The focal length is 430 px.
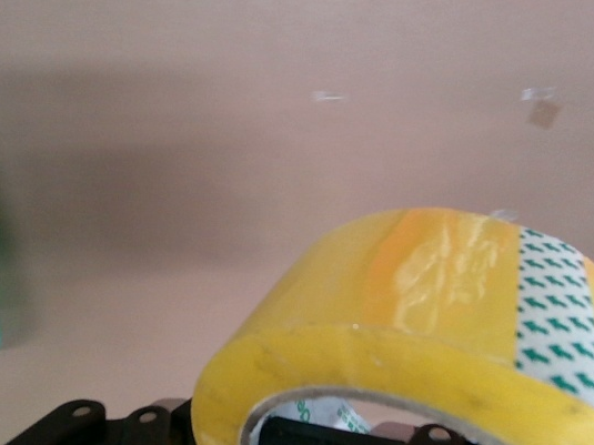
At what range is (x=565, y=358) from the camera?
0.209 ft

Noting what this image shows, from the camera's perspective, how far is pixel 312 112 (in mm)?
374

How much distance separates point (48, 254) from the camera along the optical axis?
0.373 m

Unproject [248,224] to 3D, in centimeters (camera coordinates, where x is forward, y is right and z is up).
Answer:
(40.7, -4.6, -0.2)

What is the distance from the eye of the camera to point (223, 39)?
331 millimetres

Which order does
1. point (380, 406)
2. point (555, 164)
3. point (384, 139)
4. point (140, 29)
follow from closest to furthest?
point (380, 406) < point (140, 29) < point (384, 139) < point (555, 164)

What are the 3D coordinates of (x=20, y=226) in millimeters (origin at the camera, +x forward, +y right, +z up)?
(356, -234, -4)

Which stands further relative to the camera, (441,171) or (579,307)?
(441,171)

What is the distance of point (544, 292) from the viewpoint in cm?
7.4

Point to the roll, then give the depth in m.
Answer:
(426, 334), 0.064 m

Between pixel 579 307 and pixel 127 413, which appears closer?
pixel 579 307

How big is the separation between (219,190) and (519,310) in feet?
1.101

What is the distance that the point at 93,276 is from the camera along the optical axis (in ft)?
1.288

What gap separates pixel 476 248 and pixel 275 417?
6.4cm

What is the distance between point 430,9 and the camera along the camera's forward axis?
358 millimetres

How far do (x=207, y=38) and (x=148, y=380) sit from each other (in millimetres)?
352

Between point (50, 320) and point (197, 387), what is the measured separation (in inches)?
15.15

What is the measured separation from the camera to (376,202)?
1.408 feet
